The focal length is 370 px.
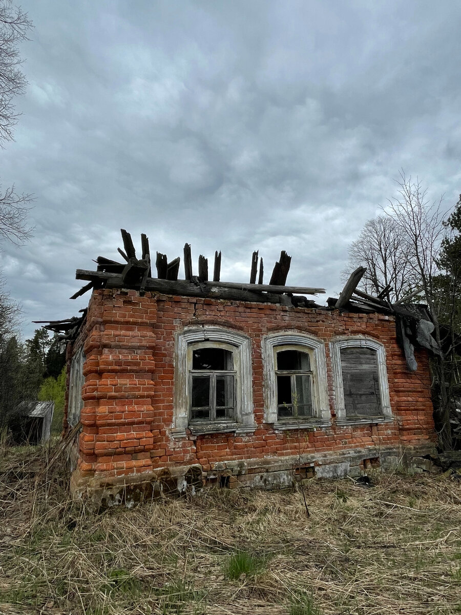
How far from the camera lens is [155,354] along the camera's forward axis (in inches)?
234

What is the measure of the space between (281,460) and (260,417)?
84cm

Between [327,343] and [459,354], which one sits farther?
[459,354]

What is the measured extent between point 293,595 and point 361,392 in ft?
16.6

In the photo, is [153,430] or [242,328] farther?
[242,328]

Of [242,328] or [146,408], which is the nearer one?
[146,408]

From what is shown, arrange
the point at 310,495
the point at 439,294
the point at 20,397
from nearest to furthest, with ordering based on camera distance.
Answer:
the point at 310,495
the point at 439,294
the point at 20,397

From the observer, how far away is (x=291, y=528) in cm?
482

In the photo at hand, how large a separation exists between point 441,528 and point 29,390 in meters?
25.4

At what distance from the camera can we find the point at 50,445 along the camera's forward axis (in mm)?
6902

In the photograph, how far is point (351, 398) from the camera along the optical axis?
7539mm

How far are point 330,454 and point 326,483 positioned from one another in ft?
1.76

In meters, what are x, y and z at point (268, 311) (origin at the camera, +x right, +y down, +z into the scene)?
(0.72, 0.08, 7.03)

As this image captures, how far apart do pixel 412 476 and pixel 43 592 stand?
21.8 ft

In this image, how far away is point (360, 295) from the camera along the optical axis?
8305mm

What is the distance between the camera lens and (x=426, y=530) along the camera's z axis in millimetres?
4723

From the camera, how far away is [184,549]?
4152mm

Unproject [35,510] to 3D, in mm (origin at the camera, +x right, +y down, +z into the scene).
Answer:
(-2586, 2680, 4898)

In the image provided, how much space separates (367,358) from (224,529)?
184 inches

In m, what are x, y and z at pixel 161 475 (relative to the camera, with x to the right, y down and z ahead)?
(-1.02, 2.49, 5.50)

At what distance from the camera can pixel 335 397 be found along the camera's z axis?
7.29m

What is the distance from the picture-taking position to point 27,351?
29.1m

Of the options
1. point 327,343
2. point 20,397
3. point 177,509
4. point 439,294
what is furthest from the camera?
point 20,397
